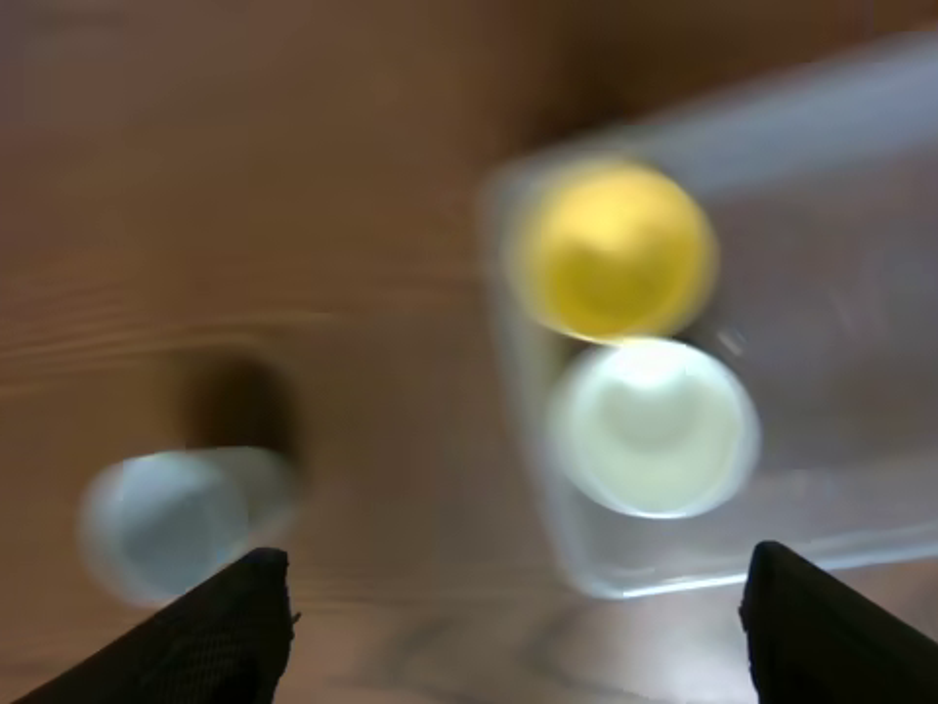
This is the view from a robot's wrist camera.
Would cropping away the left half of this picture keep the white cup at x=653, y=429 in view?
yes
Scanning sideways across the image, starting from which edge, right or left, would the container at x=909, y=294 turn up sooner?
right
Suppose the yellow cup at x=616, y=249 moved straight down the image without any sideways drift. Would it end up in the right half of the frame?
yes
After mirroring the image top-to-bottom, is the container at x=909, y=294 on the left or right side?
right
